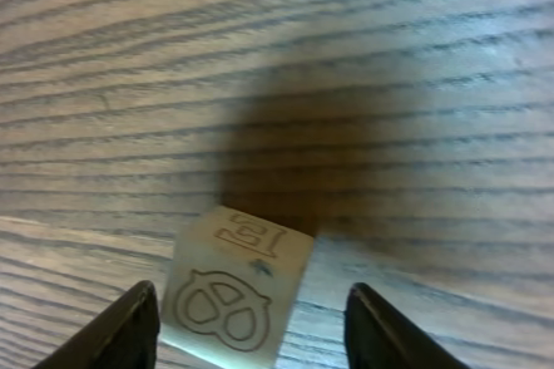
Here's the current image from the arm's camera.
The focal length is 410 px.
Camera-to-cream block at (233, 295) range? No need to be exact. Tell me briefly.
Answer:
9 centimeters from the camera.
